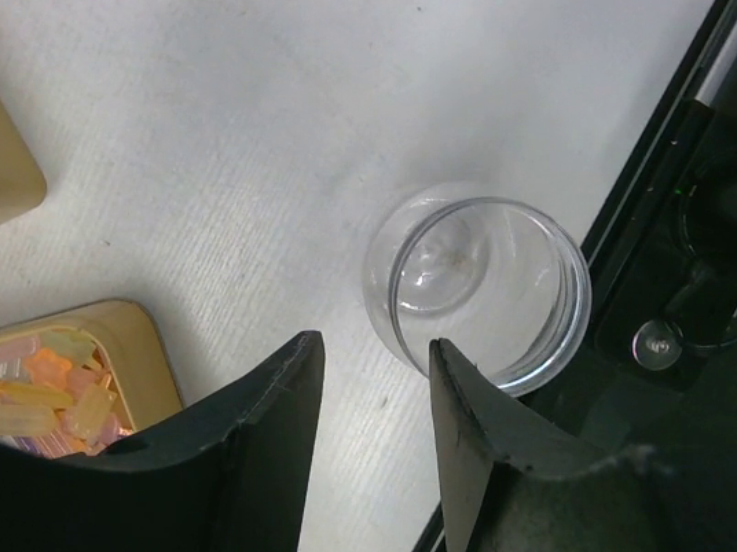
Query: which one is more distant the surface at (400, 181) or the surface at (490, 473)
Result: The surface at (400, 181)
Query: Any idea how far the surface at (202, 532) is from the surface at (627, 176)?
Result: 28.4 cm
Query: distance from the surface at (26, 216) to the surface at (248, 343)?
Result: 12.4 cm
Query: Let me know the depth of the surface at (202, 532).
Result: 6.2 cm
